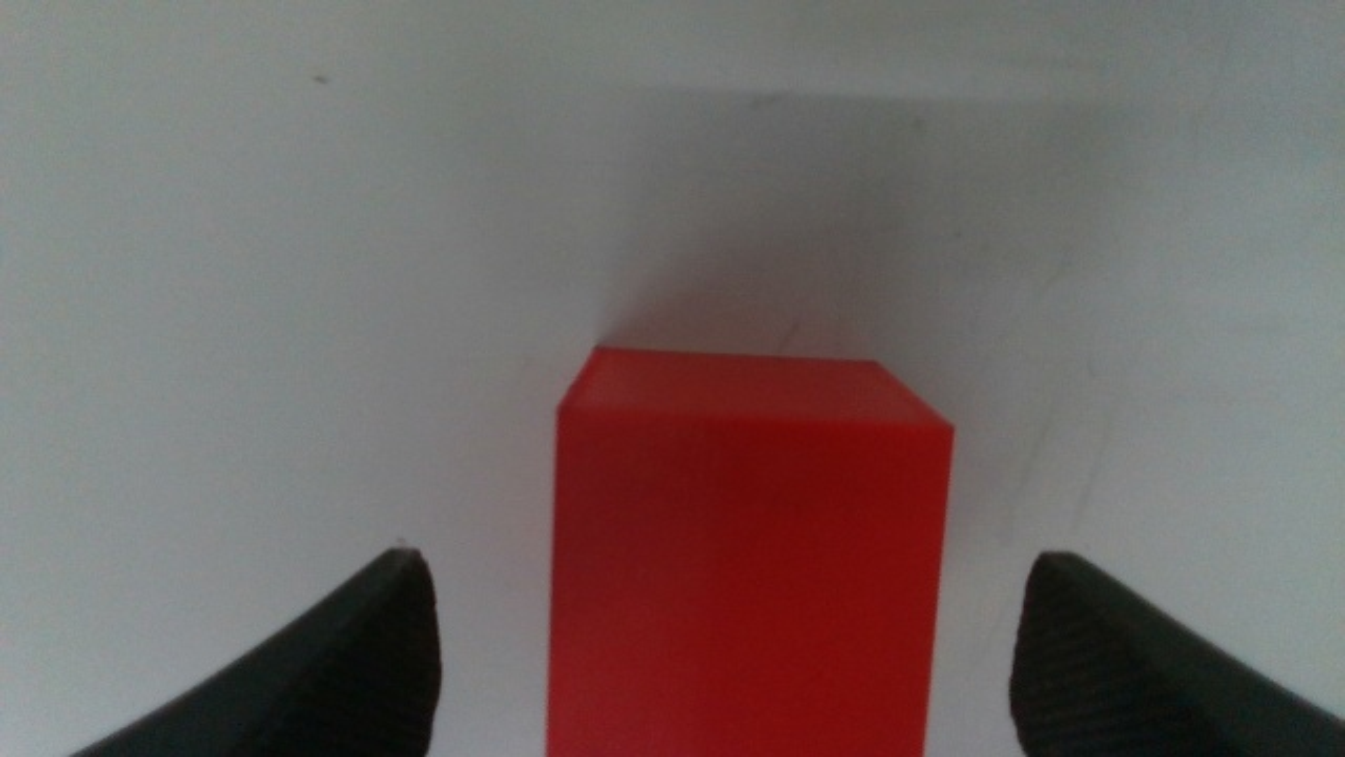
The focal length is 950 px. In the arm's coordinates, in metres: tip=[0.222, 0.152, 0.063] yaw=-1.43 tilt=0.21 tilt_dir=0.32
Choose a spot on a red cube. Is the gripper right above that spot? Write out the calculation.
Red cube: pixel (749, 558)
Spot straight below the gripper: (725, 622)
Gap right in the image ≈ 0.003 m
Gap up in the image ≈ 0.009 m
Image right, in the arm's axes = (cos(yaw), sin(yaw)) = (cos(-1.43), sin(-1.43)) = (0.140, -0.990)
Image up, in the arm's axes = (-sin(yaw), cos(yaw)) = (0.990, 0.140)
Move = gap right * image right + gap up * image up = 0.003 * (0.140, -0.990) + 0.009 * (0.990, 0.140) = (0.009, -0.002) m
Target = tip + move = (0.222, 0.152) + (0.009, -0.002) = (0.231, 0.150) m
Length of the move = sqrt(0.009^2 + (-0.002)^2) = 0.009 m
Lined up (within 0.02 m)? 0.009 < 0.02, so yes
